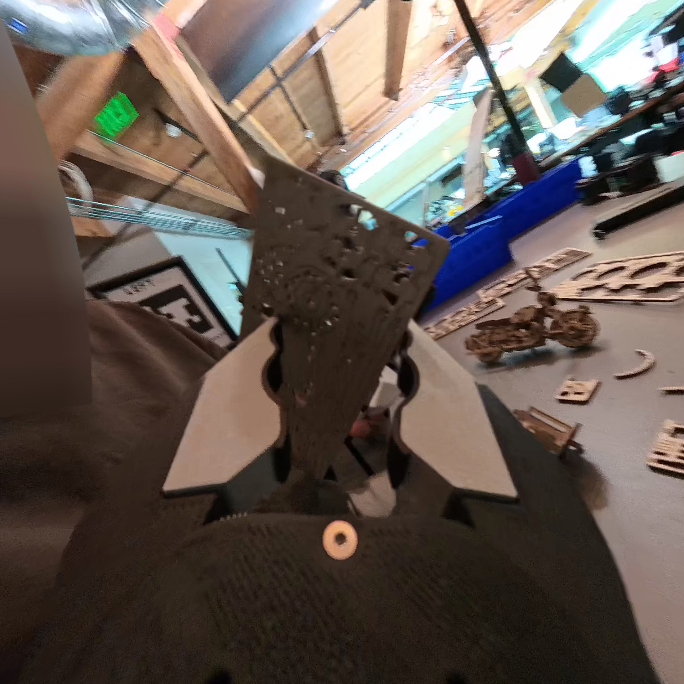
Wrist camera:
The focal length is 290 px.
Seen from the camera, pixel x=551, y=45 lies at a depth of 4.62 m.
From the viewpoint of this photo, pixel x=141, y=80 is 2.64 m away.
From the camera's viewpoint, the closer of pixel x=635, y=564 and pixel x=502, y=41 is pixel x=635, y=564.
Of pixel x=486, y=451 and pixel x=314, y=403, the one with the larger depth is pixel x=314, y=403.
